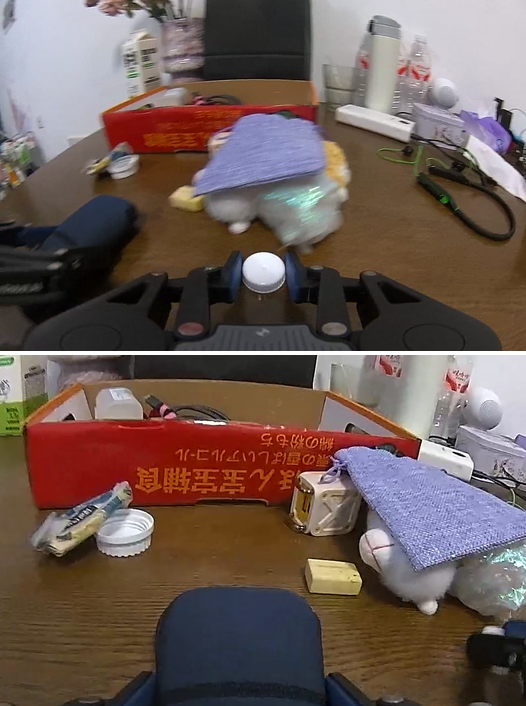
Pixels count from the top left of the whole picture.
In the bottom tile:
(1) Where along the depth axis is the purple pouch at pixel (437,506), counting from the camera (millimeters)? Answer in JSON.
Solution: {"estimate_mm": 228}
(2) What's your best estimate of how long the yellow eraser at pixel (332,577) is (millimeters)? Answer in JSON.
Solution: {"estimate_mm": 35}
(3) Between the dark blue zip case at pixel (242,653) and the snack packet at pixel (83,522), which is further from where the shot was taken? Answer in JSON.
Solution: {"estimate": "snack packet"}
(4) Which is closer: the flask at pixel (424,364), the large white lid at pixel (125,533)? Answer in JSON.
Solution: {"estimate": "large white lid"}
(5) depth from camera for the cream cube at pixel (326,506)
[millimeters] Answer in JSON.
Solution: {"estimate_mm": 286}
